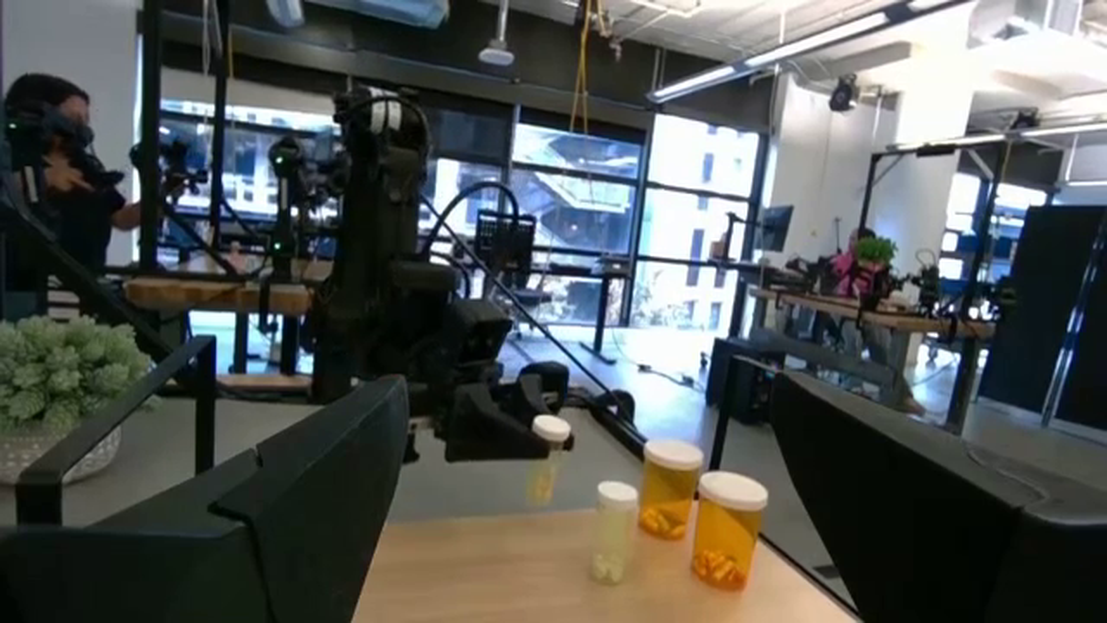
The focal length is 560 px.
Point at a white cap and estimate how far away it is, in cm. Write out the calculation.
Location: (735, 492)
Opposite edges: (698, 483), (767, 500)
Apparent size = √((767 − 698)² + (500 − 483)²) = 71 px
Actual size ≈ 4.6 cm
Depth = focal length × actual size / apparent size = 560 × 4.6 / 71 = 36.3 cm
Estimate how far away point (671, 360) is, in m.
3.852
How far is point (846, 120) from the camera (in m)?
3.763
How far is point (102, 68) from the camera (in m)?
2.683
